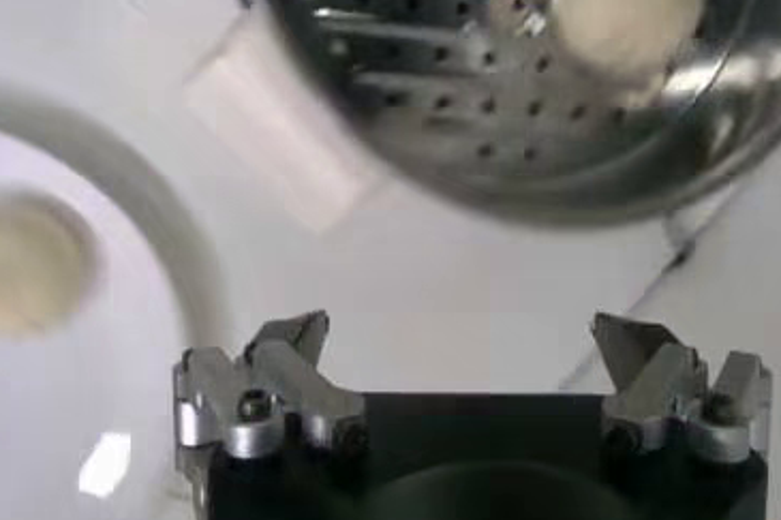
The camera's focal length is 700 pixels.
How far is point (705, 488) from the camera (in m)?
0.139
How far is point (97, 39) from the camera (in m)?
0.423
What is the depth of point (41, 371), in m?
0.432
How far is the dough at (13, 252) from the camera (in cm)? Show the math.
Real size ≈ 8.9 cm
Edge pixels: (13, 193), (13, 337)
Size in the image = 337 − 193 = 144 px
Distance = focal length × real size / size in the image = 700 × 8.9 / 144 = 43.3 cm
